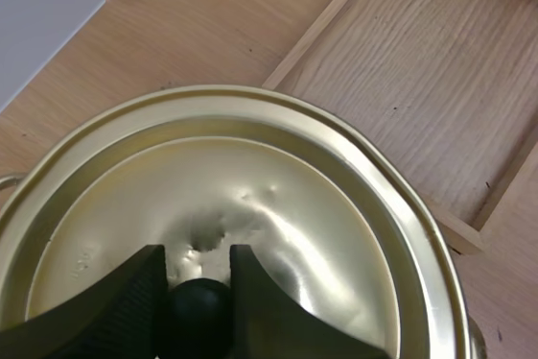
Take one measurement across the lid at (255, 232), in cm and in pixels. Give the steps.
Actual span ≈ 15.5 cm
Endpoints: (6, 203), (448, 255)
Span in the image = √((448 − 6)² + (255 − 203)²) = 445 px
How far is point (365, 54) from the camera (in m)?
0.26
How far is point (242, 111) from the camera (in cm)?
14.2
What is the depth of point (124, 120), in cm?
14.2
